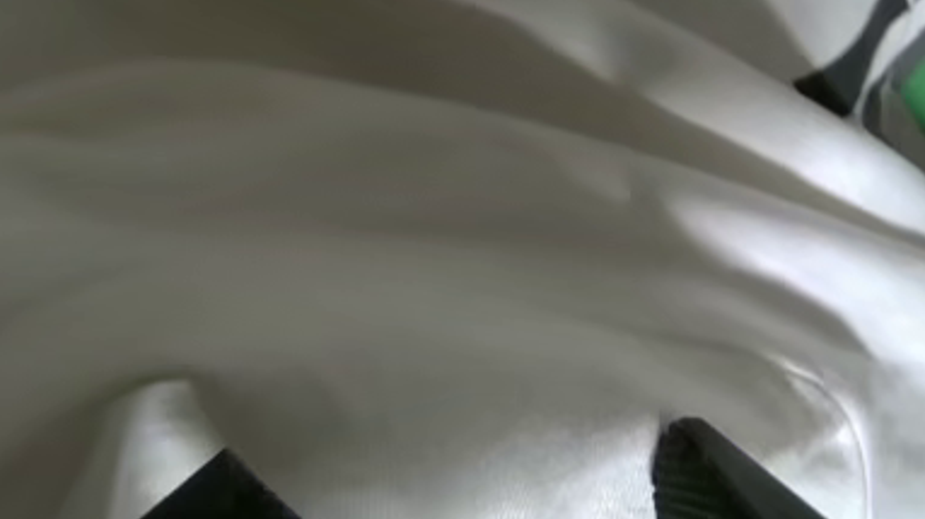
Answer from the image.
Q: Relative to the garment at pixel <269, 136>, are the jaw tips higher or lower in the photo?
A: lower
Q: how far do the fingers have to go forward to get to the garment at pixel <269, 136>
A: approximately 30 mm
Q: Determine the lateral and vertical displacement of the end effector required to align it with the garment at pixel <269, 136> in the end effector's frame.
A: left: 29 mm / up: 30 mm
